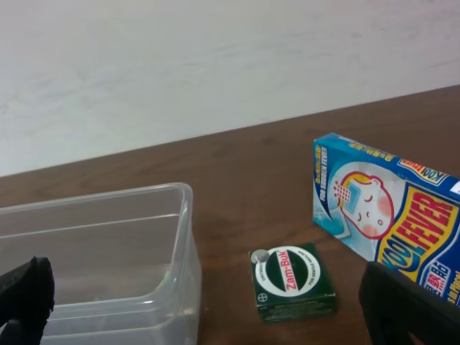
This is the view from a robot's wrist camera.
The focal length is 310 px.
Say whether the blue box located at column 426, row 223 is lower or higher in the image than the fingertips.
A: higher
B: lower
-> A
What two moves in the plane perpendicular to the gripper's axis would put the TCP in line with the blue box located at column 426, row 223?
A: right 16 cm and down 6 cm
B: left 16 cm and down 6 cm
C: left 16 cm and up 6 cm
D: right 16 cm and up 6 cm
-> A
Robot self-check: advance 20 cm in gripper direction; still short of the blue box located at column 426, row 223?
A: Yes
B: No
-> B
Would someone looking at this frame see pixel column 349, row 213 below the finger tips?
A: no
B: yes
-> A
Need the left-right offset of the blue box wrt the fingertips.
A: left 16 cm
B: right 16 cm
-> B
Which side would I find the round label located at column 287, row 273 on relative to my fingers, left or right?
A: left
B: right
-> B
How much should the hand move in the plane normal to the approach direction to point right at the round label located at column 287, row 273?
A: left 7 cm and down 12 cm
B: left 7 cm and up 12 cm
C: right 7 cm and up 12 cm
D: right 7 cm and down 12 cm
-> D
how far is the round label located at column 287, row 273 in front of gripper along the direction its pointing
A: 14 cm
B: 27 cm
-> A
